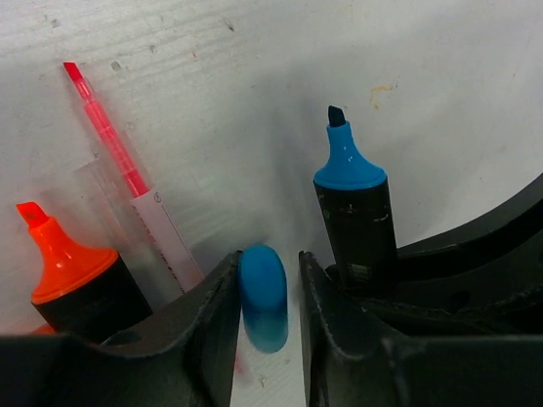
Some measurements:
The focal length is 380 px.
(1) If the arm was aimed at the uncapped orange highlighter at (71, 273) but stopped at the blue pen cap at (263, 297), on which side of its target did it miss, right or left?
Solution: right
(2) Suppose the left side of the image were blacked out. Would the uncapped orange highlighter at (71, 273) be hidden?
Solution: yes
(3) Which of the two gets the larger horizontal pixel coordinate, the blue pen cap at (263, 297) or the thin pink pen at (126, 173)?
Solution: the blue pen cap
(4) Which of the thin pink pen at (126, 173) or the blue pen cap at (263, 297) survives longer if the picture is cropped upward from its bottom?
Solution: the thin pink pen
